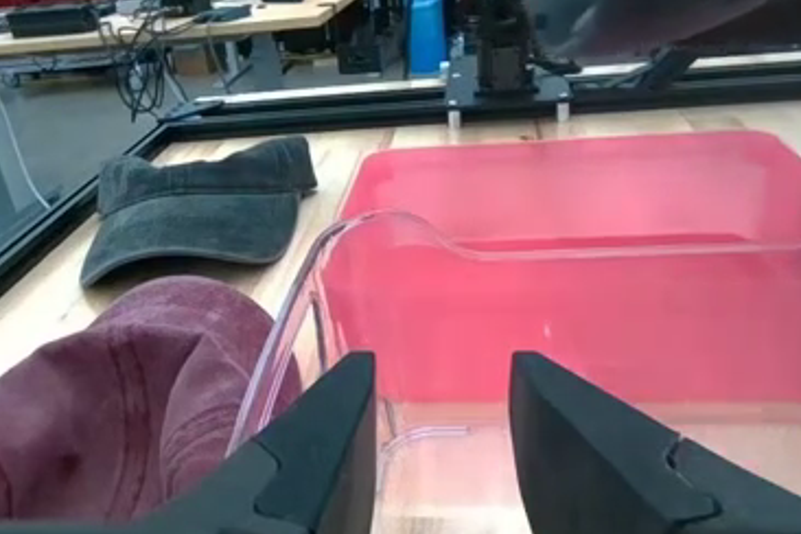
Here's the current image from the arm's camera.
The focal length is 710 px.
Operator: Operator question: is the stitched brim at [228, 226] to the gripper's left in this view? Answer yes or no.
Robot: Yes.
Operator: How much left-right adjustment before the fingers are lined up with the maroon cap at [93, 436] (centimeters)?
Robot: Left by 13.4 centimeters.
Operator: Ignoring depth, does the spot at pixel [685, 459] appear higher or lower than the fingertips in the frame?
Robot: Lower.
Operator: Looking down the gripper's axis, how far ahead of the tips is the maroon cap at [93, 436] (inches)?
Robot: 6.4 inches.
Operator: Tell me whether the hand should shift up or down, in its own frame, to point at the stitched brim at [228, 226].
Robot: Down.
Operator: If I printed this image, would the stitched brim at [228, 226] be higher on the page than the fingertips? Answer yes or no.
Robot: Yes.
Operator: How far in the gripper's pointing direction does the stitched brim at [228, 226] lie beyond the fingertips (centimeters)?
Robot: 38.1 centimeters.
